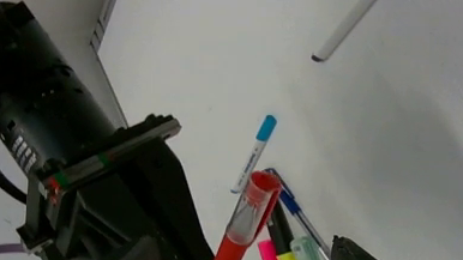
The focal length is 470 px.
If you set aside whichever of the red pen at pixel (258,200) and the blue pen at pixel (293,200) is farther from the camera, is the blue pen at pixel (293,200) what remains?
No

If a torch held at the camera lights two identical objects, which ends up lit more strongly, the red pen at pixel (258,200) or the blue pen at pixel (293,200)?
The red pen

